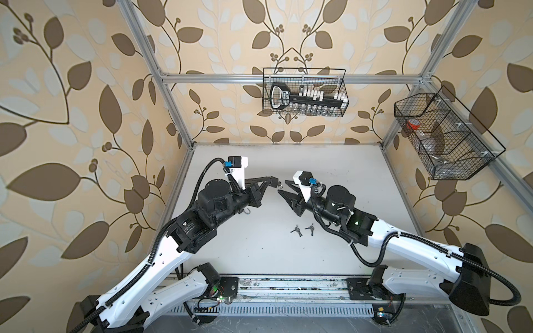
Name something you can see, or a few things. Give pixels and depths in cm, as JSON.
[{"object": "black tool rack with sockets", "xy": [307, 101], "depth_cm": 86.6}, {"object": "aluminium base rail", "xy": [275, 289], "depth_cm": 76.1}, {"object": "red cap in basket", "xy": [414, 123], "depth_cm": 89.3}, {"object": "side wire basket black", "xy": [452, 144], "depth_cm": 74.3}, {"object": "back wire basket black", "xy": [287, 92], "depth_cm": 84.0}]
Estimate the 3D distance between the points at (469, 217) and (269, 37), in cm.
100.4
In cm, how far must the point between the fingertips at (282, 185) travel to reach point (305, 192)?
9.2
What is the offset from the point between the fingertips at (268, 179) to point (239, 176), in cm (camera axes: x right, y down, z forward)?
-7.7, -1.3, -8.0
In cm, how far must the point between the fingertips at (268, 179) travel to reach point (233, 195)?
14.5
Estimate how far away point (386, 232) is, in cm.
50.3
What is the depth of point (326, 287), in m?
0.761
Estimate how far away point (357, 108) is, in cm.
107.4
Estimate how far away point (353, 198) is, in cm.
51.3
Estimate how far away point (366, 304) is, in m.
0.719
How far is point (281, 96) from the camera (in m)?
0.859
